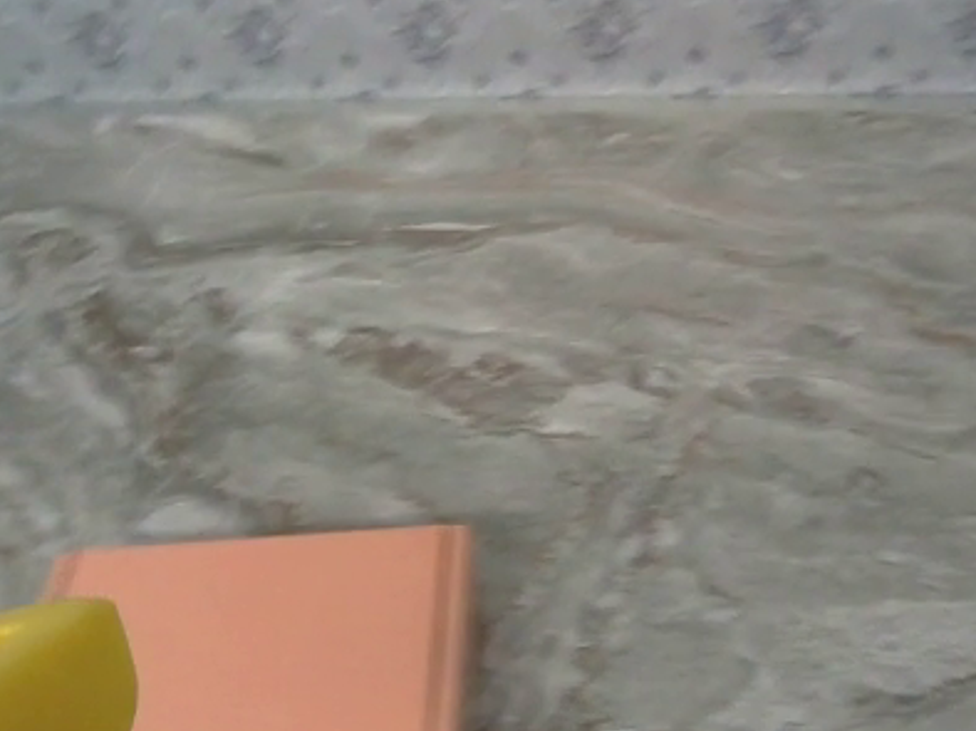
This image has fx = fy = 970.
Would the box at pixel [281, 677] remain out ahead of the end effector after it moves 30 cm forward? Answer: no
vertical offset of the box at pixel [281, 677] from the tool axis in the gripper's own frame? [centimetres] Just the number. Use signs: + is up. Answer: -18.7
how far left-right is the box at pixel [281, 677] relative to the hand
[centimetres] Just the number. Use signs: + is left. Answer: 10.4
